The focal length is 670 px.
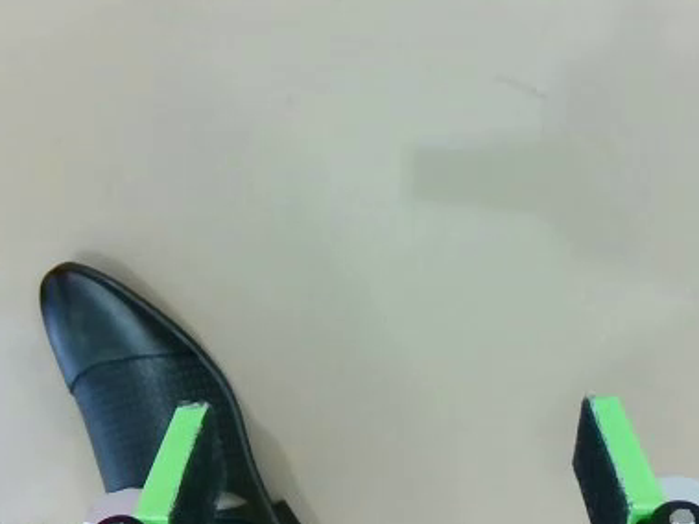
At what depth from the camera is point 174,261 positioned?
396 millimetres

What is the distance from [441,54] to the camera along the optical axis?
0.330 meters

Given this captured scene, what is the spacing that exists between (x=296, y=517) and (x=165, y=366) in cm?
13.9

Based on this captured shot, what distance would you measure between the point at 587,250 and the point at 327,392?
173 mm

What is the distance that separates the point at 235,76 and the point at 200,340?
16.1cm

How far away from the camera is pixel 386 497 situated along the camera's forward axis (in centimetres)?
41.0

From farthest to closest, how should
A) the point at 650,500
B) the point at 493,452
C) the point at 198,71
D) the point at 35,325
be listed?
the point at 35,325 → the point at 493,452 → the point at 198,71 → the point at 650,500

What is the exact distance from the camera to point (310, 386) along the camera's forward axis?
0.399 metres

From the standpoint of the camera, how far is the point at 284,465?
42.0cm

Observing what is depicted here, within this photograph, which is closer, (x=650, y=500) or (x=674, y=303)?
(x=650, y=500)

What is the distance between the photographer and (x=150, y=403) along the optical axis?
1.250 ft

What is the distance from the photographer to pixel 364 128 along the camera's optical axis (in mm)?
349

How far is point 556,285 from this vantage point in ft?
1.148

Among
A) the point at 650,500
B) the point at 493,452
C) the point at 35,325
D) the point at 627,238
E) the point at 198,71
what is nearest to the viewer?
the point at 650,500

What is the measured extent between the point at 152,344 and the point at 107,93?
15.1 centimetres

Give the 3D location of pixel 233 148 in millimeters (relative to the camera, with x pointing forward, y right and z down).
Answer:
(368, -65, -63)

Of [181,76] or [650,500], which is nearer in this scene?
[650,500]

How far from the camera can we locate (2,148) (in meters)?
0.403

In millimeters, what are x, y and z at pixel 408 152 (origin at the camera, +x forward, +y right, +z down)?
(348, 31, -58)

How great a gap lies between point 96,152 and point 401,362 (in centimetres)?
22.3

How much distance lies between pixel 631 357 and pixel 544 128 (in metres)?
0.138

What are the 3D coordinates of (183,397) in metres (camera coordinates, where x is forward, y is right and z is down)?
(0.384, -0.098, 0.080)

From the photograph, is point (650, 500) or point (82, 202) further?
point (82, 202)
